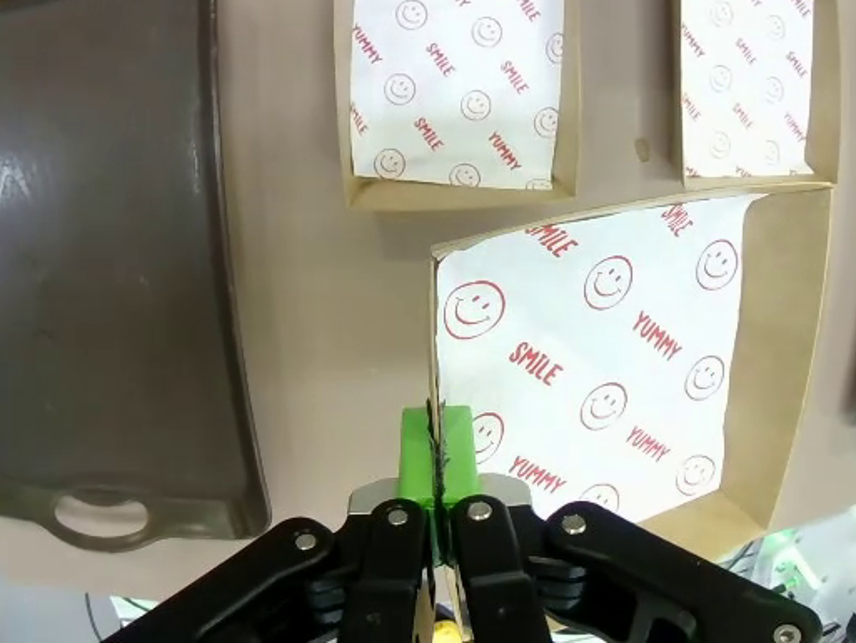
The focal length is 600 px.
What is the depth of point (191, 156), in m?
0.33
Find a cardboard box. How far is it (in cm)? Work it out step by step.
Location: (367, 192)
Endpoints: (336, 75), (579, 75)
Apparent size = 579 − 336 = 243 px
Actual size ≈ 13.9 cm
Distance from the camera = focal length × actual size / apparent size = 600 × 13.9 / 243 = 34.3 cm
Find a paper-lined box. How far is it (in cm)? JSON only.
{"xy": [756, 37], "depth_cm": 35.9}
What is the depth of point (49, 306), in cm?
33.7
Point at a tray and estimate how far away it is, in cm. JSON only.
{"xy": [85, 363], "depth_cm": 35.0}
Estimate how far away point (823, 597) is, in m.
0.59
